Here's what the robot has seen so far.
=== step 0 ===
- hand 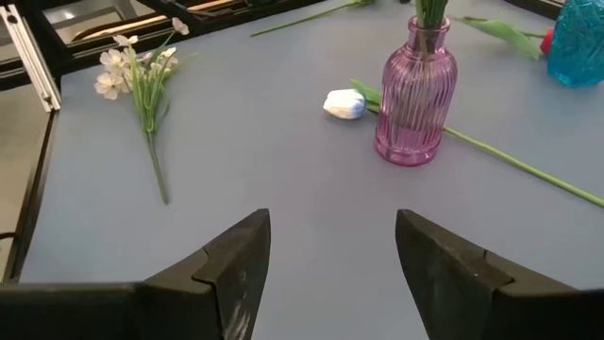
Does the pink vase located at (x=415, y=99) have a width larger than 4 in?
no
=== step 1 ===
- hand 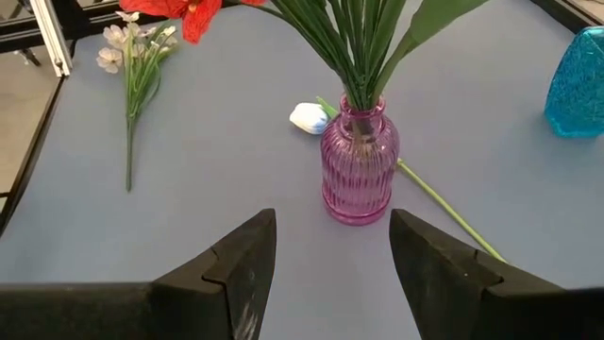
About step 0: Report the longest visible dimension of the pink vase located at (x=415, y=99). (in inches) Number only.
4.7
